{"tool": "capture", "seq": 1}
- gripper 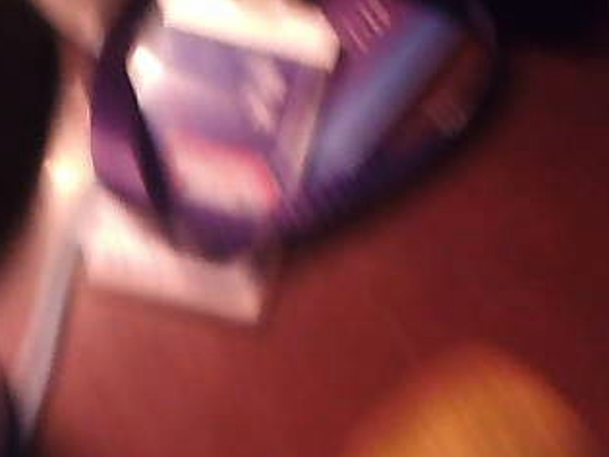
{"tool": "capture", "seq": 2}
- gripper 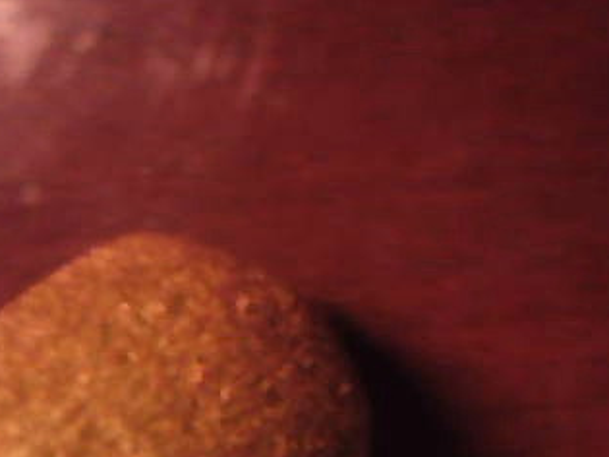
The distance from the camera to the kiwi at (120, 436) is 11.4cm.
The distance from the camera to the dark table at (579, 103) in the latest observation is 16.6cm.
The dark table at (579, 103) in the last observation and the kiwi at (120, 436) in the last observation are 10.4cm apart.
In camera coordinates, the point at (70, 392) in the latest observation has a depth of 11.6cm.
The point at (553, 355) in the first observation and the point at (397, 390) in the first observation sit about 5.4cm from each other.
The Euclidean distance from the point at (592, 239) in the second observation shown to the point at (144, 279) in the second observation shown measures 8.8cm.
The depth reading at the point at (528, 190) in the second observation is 16.5cm.
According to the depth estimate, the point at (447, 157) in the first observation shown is 30.9cm from the camera.
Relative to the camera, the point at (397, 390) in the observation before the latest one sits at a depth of 28.3cm.
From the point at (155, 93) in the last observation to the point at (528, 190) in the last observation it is 7.2cm.
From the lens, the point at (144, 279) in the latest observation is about 12.4cm away.
